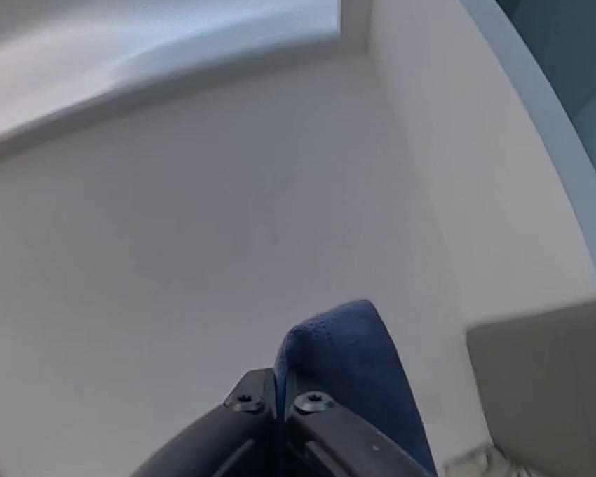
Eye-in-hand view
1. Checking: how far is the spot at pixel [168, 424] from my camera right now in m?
1.47 meters
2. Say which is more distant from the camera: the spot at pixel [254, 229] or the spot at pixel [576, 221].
the spot at pixel [254, 229]
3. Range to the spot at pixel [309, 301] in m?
1.58 meters
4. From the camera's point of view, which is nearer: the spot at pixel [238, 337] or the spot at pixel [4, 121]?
the spot at pixel [238, 337]
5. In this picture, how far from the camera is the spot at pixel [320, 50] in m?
1.81 meters
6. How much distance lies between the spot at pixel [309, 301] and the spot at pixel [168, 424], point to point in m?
0.77 meters
